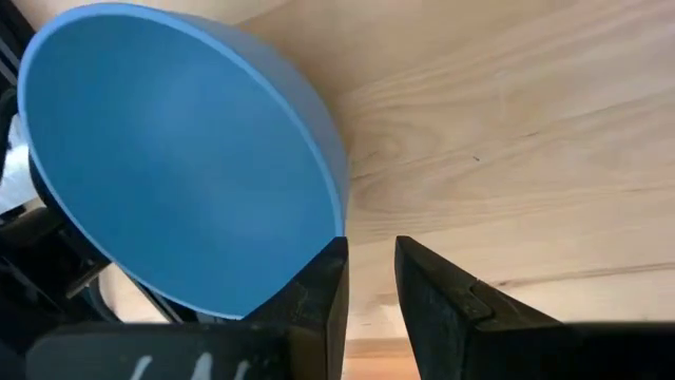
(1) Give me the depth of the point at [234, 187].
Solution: 21.1cm
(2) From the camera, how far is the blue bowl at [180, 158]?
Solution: 20.3cm
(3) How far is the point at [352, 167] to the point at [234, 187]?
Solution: 7.5cm
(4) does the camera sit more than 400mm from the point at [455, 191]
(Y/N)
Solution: N
